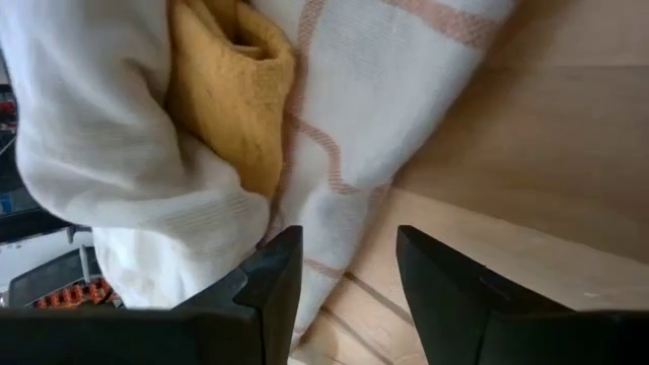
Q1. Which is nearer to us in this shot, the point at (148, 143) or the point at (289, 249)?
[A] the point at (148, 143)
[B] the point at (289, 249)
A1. B

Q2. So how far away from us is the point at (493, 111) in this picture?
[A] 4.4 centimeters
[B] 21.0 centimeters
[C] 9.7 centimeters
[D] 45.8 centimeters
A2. C

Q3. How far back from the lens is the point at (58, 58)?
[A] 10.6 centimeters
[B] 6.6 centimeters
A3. A

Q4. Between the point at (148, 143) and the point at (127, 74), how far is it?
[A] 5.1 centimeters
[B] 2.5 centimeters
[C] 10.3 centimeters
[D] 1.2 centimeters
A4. B

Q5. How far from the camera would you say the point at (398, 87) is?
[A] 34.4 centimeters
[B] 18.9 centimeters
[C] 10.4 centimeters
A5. C

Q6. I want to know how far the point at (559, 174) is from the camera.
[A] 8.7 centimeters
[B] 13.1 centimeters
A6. A

